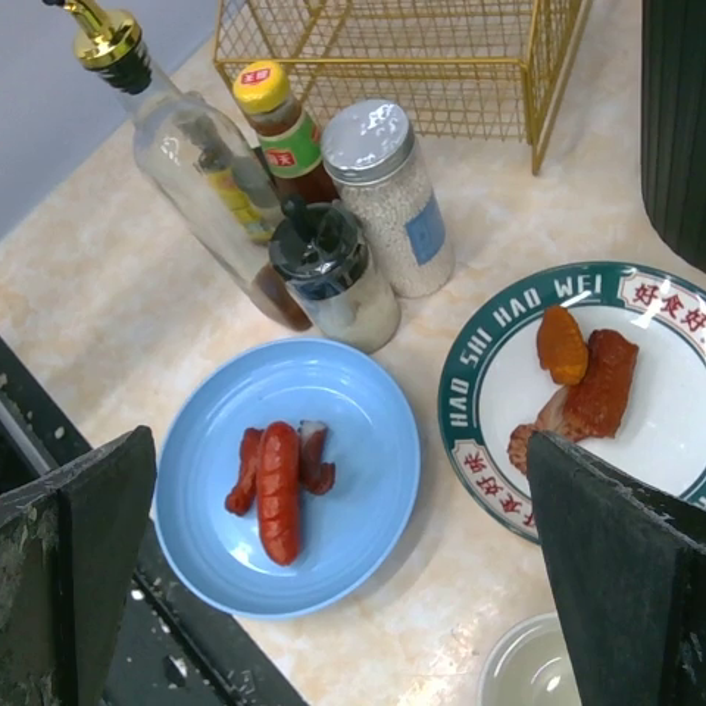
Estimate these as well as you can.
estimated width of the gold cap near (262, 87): 3.3 centimeters
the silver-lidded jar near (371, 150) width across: 5.3 centimeters
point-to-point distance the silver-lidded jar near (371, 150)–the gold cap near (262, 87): 7.3 centimeters
